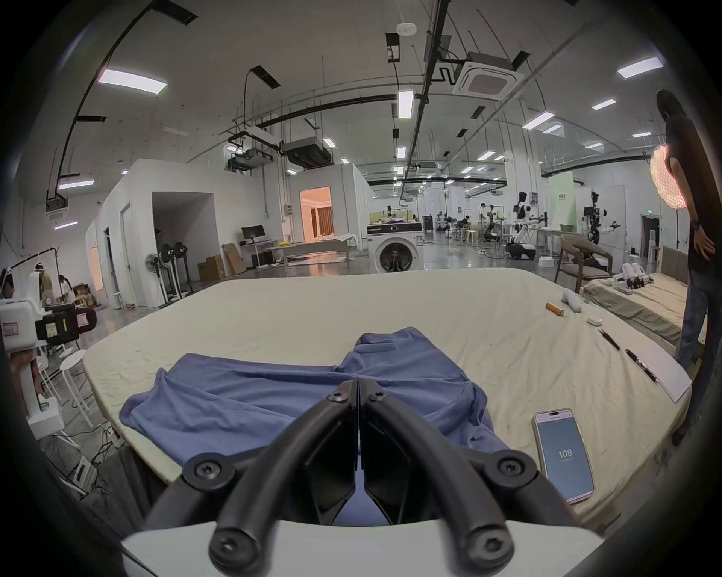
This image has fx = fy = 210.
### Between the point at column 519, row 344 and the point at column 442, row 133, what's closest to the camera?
It looks like the point at column 519, row 344 is nearer.

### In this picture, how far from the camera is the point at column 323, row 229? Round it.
Somewhere near 7.4 metres.

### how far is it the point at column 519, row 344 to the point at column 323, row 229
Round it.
Just about 7.6 metres.

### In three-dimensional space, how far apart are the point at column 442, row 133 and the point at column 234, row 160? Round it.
Roughly 8.3 metres.

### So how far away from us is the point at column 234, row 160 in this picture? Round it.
I'd estimate 4.9 metres.

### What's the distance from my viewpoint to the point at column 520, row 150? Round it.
4.7 metres.

